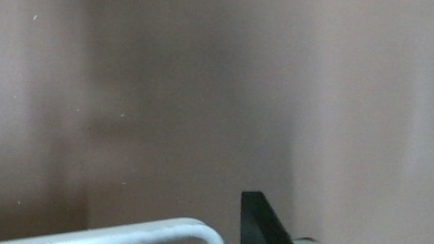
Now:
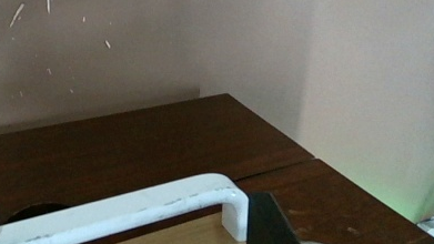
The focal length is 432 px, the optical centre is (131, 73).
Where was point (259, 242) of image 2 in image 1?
on the gripper
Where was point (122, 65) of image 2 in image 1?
out of view
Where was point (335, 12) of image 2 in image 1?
[344, 241]
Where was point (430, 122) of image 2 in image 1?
out of view
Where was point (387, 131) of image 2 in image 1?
out of view
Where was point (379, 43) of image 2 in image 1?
out of view
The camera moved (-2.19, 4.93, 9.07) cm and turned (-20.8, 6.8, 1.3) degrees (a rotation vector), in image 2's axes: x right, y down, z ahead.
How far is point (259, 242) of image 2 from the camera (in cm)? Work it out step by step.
Match in image 1: it moves with the camera, so can't triangulate
Depth ≈ 15.1 cm
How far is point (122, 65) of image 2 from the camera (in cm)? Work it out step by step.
Match in image 1: out of view, so can't triangulate
Depth ≈ 31.4 cm
